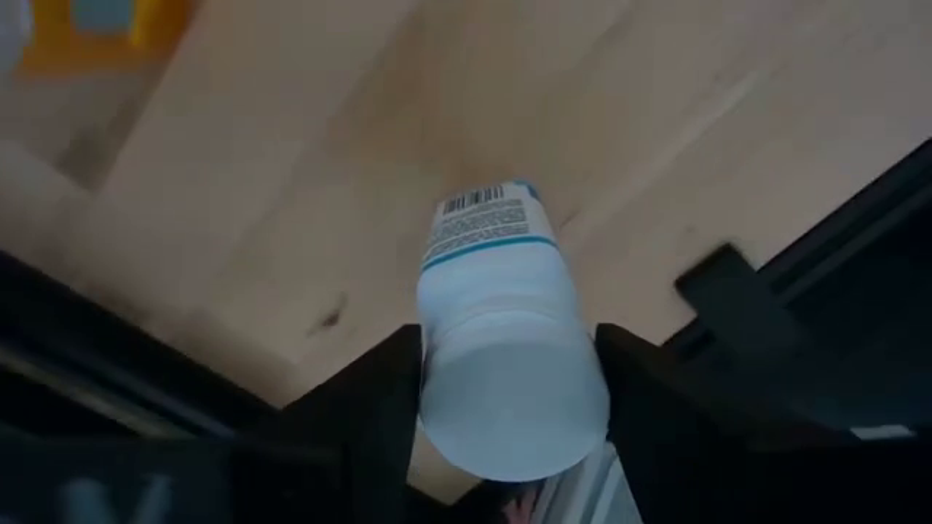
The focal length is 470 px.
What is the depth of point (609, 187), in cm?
17.9
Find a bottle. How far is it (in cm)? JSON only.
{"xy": [516, 390], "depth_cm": 8.7}
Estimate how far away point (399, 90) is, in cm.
16.2
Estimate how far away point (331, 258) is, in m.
0.192
